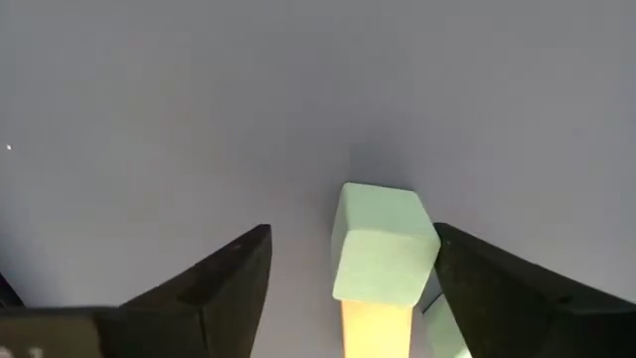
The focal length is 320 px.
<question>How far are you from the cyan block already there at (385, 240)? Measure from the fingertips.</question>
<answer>About 1.8 cm straight-line.</answer>
